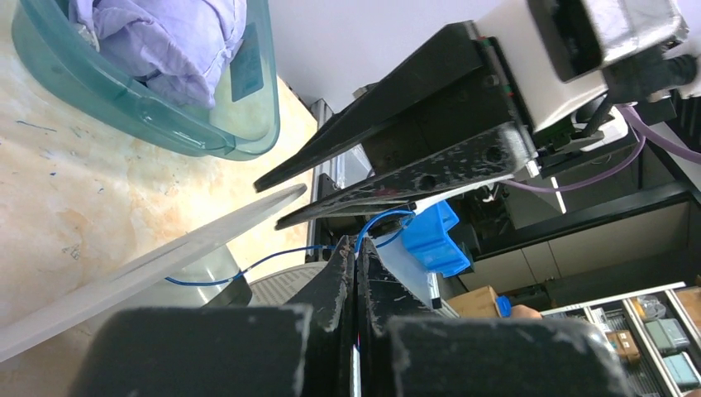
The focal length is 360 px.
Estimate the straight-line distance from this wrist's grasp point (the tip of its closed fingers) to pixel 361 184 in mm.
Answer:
38

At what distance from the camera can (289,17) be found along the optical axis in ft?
2.141

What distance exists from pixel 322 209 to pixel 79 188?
23.0 cm

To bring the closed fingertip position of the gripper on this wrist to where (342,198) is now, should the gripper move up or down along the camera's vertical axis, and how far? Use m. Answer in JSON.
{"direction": "up", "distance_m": 0.019}

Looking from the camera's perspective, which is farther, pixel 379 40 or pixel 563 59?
pixel 379 40

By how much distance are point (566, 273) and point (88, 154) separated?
4833 mm

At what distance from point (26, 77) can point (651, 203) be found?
16.042 feet

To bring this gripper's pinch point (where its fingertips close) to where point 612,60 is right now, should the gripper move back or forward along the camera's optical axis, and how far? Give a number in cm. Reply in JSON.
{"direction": "back", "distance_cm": 2.6}

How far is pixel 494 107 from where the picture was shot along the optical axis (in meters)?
0.160

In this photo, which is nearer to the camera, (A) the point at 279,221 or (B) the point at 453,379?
(B) the point at 453,379

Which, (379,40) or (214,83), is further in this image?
(379,40)

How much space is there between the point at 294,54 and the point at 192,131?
462 mm

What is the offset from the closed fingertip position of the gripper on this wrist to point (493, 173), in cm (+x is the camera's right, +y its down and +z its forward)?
(6.2, -3.1, 1.2)

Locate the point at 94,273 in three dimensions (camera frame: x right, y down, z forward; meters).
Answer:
(-0.201, 0.057, 0.271)

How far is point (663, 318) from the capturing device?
287.4 centimetres

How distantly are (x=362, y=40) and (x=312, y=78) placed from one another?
0.131 meters

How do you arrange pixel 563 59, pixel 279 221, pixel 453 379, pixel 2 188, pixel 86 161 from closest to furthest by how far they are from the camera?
pixel 453 379 → pixel 563 59 → pixel 279 221 → pixel 2 188 → pixel 86 161

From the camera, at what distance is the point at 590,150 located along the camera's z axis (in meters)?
0.438

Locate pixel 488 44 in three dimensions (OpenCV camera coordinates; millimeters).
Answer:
(59, -69, 158)

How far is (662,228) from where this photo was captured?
3790mm

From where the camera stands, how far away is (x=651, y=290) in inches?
117.16

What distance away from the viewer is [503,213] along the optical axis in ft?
15.209

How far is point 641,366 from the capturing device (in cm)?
287.7

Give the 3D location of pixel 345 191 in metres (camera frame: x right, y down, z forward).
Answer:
(-0.005, -0.003, 0.176)

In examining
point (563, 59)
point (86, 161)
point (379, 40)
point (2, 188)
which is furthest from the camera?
point (379, 40)

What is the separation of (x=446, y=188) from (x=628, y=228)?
15.766 ft

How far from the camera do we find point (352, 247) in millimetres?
131
